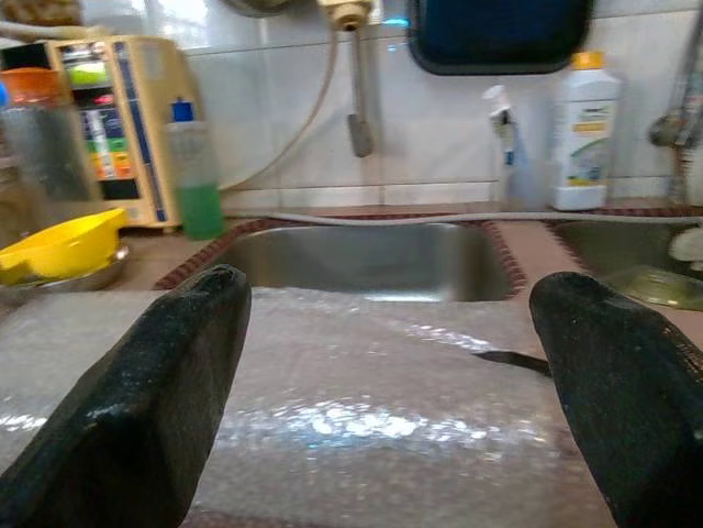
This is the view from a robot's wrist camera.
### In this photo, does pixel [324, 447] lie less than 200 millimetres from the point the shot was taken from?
No.

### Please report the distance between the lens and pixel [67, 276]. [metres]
0.499 metres.

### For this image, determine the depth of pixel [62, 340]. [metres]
0.369 metres.

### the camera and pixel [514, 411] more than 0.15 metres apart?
Yes.

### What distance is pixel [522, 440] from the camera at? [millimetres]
246 millimetres.

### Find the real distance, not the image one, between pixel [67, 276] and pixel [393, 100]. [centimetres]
53.4 centimetres.

